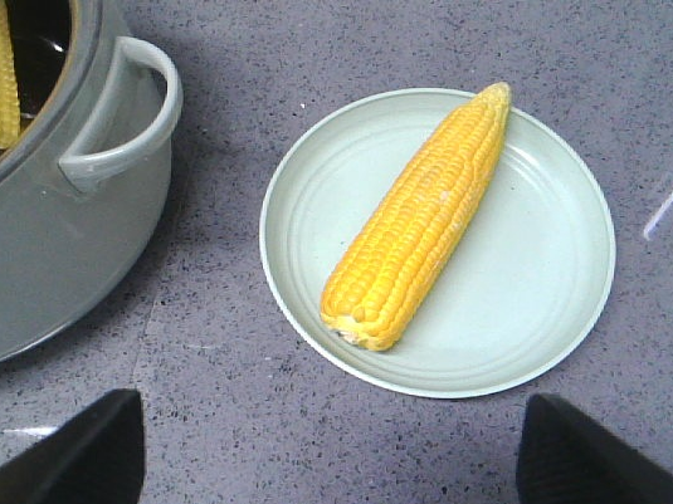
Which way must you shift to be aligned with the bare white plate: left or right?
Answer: Right
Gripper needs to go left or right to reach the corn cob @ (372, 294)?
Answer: Right
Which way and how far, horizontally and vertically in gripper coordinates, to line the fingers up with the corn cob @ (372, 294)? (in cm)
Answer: Right by 1.9 centimetres, down by 4.5 centimetres
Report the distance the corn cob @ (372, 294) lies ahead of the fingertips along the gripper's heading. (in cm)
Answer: 18.2 centimetres
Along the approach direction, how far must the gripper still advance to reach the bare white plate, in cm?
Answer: 22.1 centimetres
